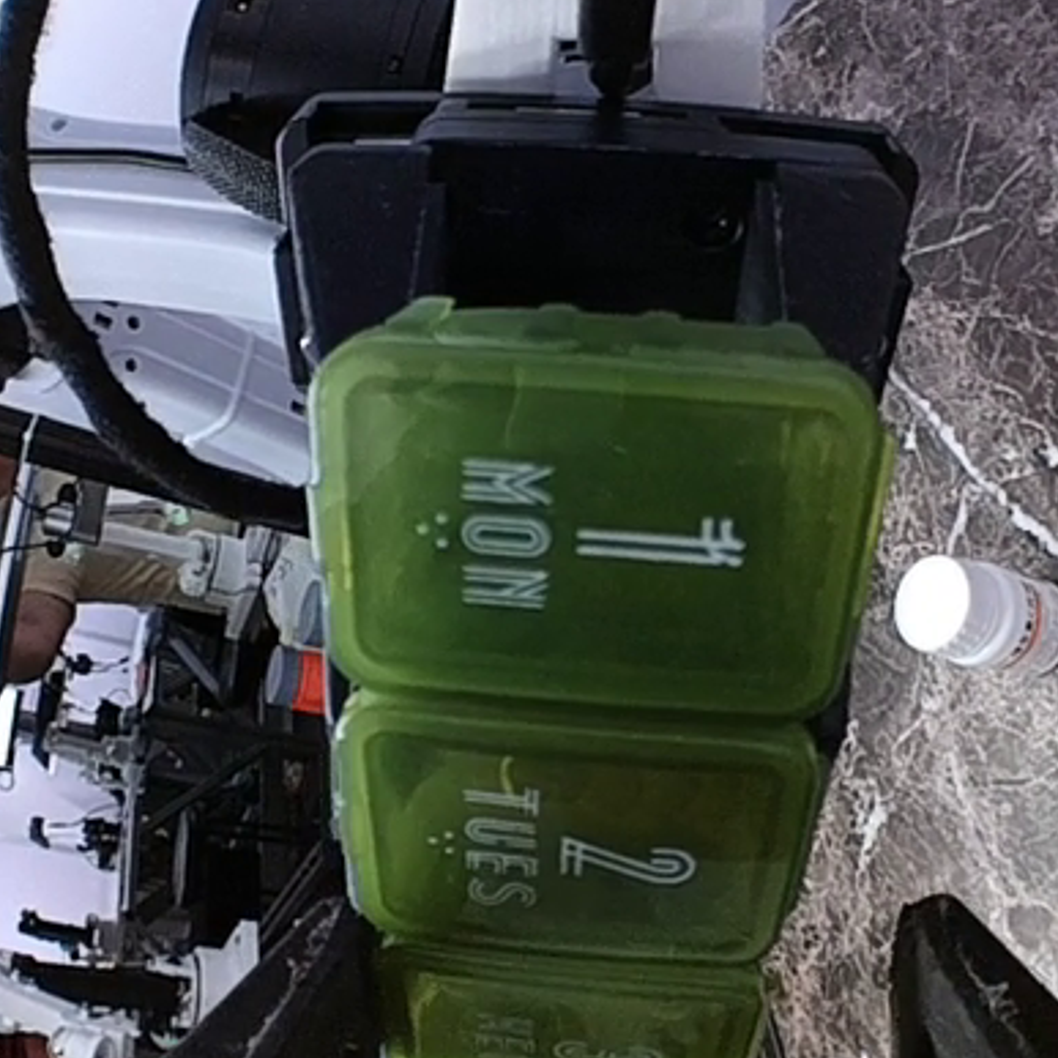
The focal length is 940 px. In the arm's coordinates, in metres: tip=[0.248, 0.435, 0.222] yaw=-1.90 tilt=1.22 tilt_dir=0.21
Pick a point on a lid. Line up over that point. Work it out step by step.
Lid: pixel (498, 826)
Spot straight below the gripper: (636, 947)
Error right in the image ≈ 0.014 m (as if seen from straight overhead; perspective puts the point's pixel left of the landing spot)
Error up in the image ≈ 0.010 m
Image right, in the arm's axes = (cos(yaw), sin(yaw)) = (cos(-1.90), sin(-1.90)) = (-0.323, -0.946)
Image up, in the arm's axes = (-sin(yaw), cos(yaw)) = (0.946, -0.323)
Move = error right × image right + error up × image up = 0.014 × (-0.323, -0.946) + 0.010 × (0.946, -0.323) = (0.005, -0.016) m
Target = tip + move = (0.248, 0.435) + (0.005, -0.016) = (0.253, 0.419) m
Length of the move = √(0.005² + (-0.016)²) = 0.017 m
Lined up before the move (within 0.02 m)? 0.017 < 0.02, so yes
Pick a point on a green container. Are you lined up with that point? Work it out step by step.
Green container: pixel (578, 509)
Spot straight below the gripper: (636, 947)
Error right in the image ≈ 0.035 m (as if seen from straight overhead; perspective puts the point's pixel left of the landing spot)
Error up in the image ≈ 0.031 m
Image right, in the arm's axes = (cos(yaw), sin(yaw)) = (cos(-1.90), sin(-1.90)) = (-0.323, -0.946)
Image up, in the arm's axes = (-sin(yaw), cos(yaw)) = (0.946, -0.323)
Move = error right × image right + error up × image up = 0.035 × (-0.323, -0.946) + 0.031 × (0.946, -0.323) = (0.018, -0.043) m
Target = tip + move = (0.248, 0.435) + (0.018, -0.043) = (0.266, 0.392) m
Length of the move = √(0.018² + (-0.043)²) = 0.047 m
Lined up (within 0.02 m)? 0.047 ≥ 0.02, so no
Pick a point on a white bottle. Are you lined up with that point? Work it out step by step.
White bottle: pixel (971, 613)
Spot straight below the gripper: (636, 947)
Error right in the image ≈ -0.055 m (as if seen from straight overhead; perspective puts the point's pixel right of the landing spot)
Error up in the image ≈ 0.085 m
Image right, in the arm's axes = (cos(yaw), sin(yaw)) = (cos(-1.90), sin(-1.90)) = (-0.323, -0.946)
Image up, in the arm's axes = (-sin(yaw), cos(yaw)) = (0.946, -0.323)
Move = error right × image right + error up × image up = -0.055 × (-0.323, -0.946) + 0.085 × (0.946, -0.323) = (0.098, 0.025) m
Target = tip + move = (0.248, 0.435) + (0.098, 0.025) = (0.346, 0.460) m
Length of the move = √(0.098² + 0.025²) = 0.101 m
Lined up (within 0.02 m)? 0.101 ≥ 0.02, so no
